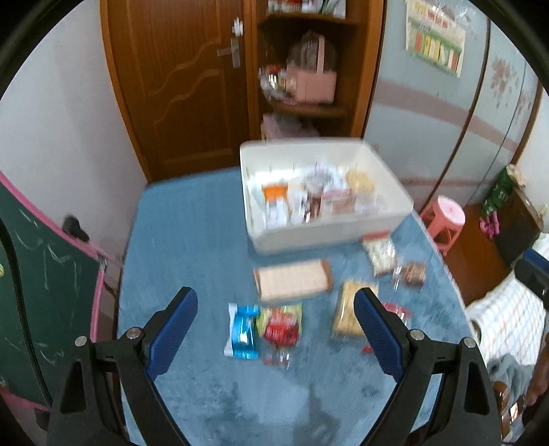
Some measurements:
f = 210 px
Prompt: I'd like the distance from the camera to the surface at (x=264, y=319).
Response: Roughly 29.2cm.

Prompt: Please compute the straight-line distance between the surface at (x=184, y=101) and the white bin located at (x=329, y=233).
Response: Best guess: 125.9cm.

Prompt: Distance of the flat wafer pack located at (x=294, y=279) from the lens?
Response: I'd say 33.4cm.

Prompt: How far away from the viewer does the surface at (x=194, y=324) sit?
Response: About 29.8cm from the camera.

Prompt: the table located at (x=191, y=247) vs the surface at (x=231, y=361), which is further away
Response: The table located at (x=191, y=247) is deeper.

